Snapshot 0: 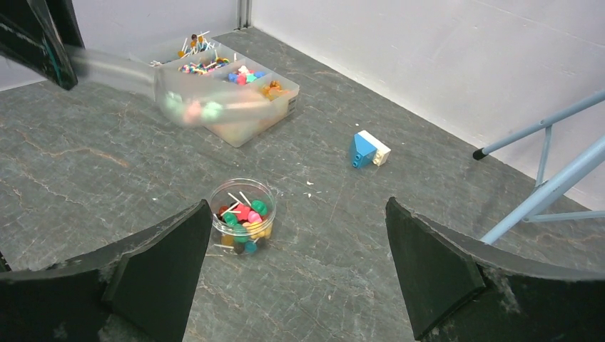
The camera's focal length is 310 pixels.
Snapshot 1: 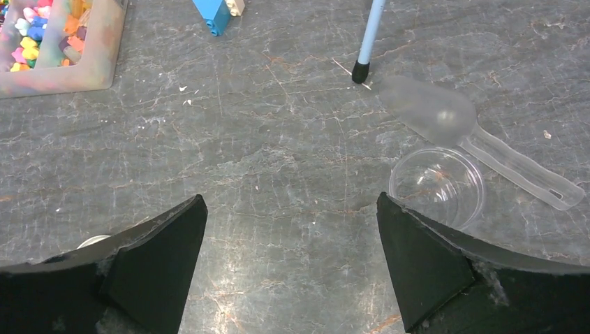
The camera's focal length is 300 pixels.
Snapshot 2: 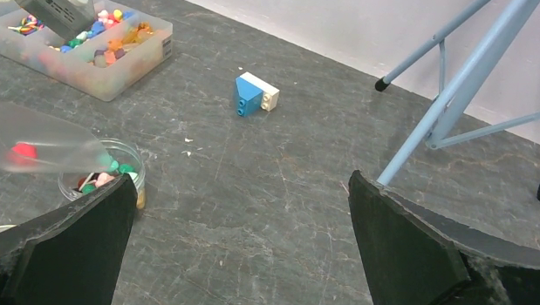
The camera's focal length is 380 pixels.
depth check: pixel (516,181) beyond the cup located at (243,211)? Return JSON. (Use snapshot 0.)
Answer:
{"result": true}
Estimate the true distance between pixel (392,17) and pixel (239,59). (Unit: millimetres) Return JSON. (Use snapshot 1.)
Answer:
{"result_mm": 215}
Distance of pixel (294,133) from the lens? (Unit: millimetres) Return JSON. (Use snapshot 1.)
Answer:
{"result_mm": 374}
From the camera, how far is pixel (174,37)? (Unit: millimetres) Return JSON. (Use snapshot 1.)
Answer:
{"result_mm": 448}
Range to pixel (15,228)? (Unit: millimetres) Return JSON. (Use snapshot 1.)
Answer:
{"result_mm": 391}
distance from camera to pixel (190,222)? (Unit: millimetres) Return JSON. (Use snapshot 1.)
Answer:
{"result_mm": 127}
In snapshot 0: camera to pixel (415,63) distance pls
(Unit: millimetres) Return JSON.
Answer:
{"result_mm": 674}
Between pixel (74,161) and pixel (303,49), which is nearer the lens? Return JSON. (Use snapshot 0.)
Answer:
{"result": "pixel (74,161)"}
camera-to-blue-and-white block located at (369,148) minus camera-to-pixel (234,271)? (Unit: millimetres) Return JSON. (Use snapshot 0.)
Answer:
{"result_mm": 158}
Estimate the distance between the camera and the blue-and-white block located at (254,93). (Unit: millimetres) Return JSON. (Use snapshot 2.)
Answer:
{"result_mm": 549}
